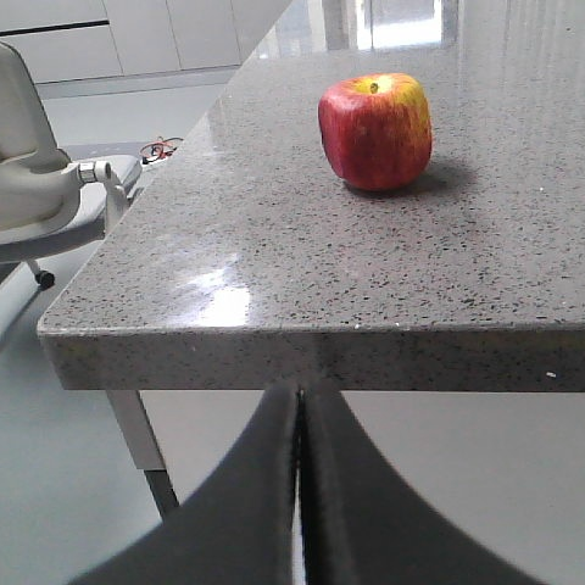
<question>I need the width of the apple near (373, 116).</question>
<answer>Around 66 millimetres</answer>
